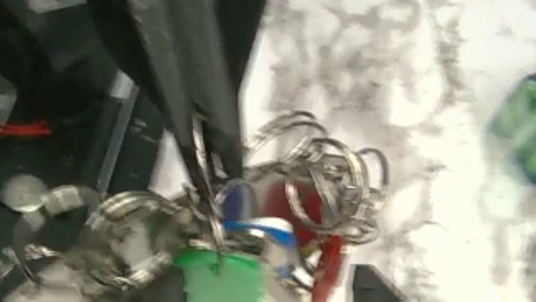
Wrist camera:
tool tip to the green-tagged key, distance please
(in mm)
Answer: 10 mm.
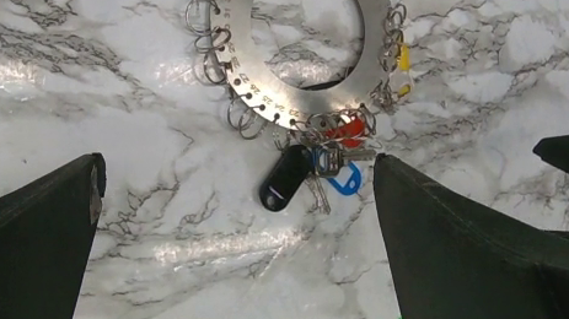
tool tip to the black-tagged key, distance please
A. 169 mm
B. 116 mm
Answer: A
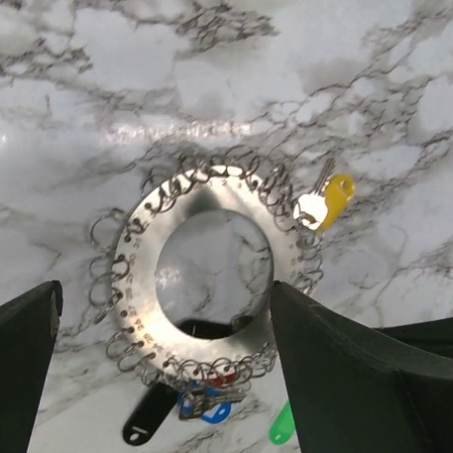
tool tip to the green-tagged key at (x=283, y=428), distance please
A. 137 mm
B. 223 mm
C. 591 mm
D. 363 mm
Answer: B
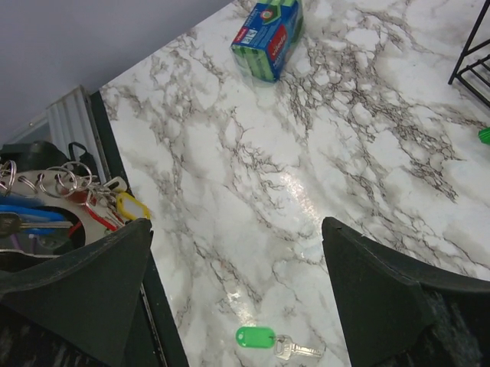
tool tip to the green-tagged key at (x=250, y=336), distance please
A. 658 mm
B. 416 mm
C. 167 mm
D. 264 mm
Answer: D
